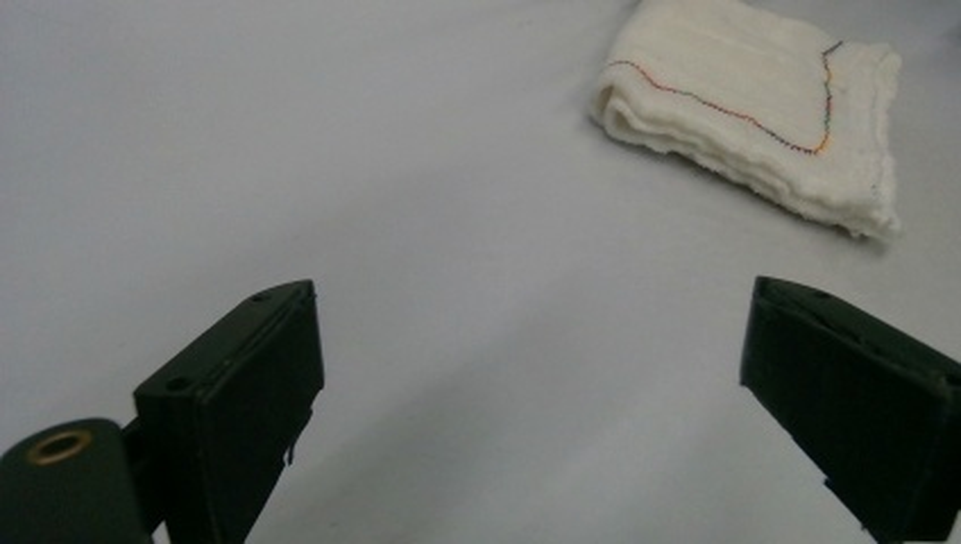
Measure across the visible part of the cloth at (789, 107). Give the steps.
Real size ≈ 13.7 cm
Edges: (617, 37), (889, 149)
Apparent size = √((889 - 617)² + (149 - 37)²) = 294 px
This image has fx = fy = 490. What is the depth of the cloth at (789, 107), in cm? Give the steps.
Depth = focal length · real size / apparent size = 490 · 13.7 / 294 = 22.8 cm
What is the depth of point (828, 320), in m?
0.075
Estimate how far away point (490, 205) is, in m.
0.193
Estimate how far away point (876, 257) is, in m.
0.201
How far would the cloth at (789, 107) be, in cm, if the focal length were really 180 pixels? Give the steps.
Depth = focal length · real size / apparent size = 180 · 13.7 / 294 = 8.4 cm
